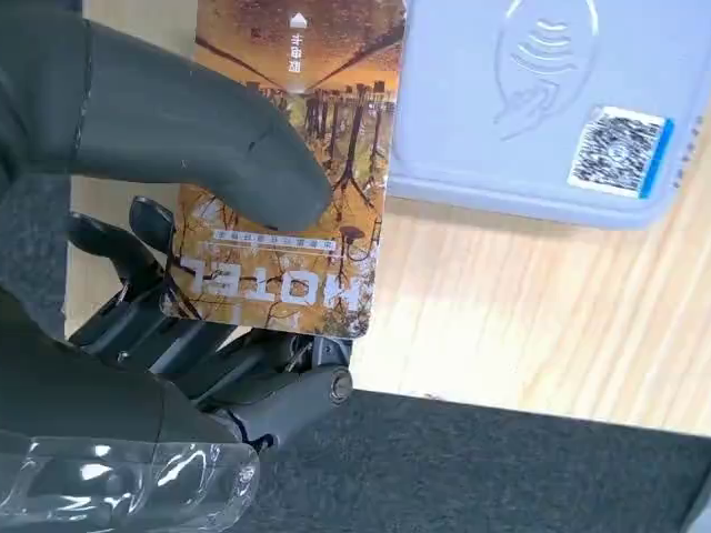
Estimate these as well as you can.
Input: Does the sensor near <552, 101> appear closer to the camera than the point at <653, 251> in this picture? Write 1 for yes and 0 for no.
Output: 1
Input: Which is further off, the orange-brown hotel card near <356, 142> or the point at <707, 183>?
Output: point at <707, 183>
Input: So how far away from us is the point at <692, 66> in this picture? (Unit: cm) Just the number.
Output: 14.0
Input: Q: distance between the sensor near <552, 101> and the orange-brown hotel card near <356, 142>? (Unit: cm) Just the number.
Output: 5.5
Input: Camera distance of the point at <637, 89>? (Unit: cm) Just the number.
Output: 13.8
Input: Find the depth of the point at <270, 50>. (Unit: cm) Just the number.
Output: 12.4
